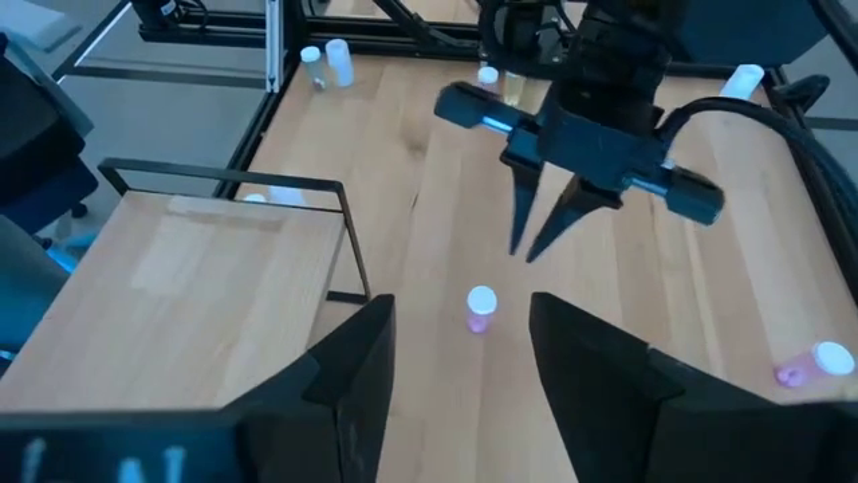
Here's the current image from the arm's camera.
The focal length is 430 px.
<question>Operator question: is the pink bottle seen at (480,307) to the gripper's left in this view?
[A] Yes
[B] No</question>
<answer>[B] No</answer>
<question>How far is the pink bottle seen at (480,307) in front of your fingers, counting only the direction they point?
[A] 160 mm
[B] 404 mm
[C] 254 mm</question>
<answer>[C] 254 mm</answer>
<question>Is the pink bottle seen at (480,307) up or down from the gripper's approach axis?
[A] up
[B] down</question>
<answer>[B] down</answer>
